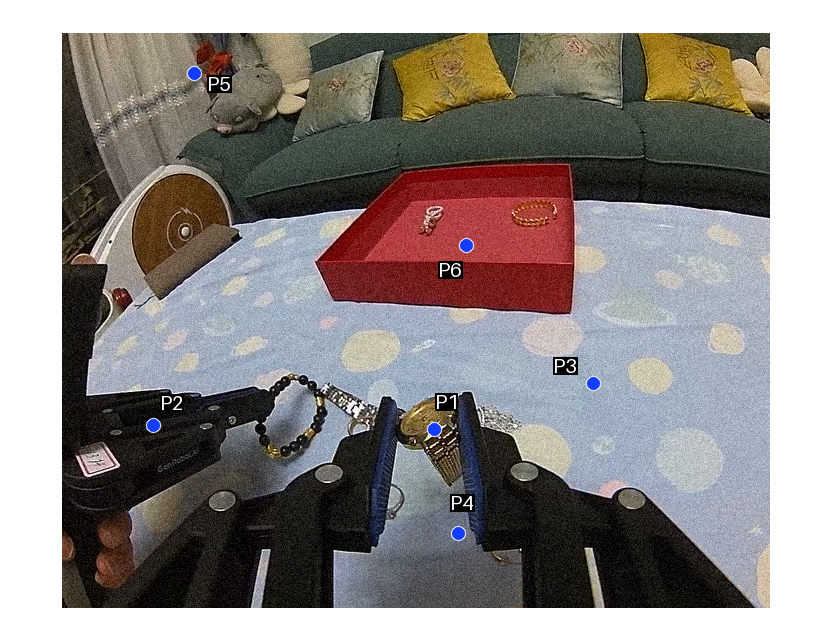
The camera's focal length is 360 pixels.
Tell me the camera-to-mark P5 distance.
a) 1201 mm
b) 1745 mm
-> a
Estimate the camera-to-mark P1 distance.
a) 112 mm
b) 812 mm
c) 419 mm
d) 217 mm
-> a
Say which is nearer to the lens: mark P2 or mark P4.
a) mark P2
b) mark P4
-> a
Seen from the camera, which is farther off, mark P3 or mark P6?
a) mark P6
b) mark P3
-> a
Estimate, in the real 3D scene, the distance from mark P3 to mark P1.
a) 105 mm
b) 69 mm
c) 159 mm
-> c
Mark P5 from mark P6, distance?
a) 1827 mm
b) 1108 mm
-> a
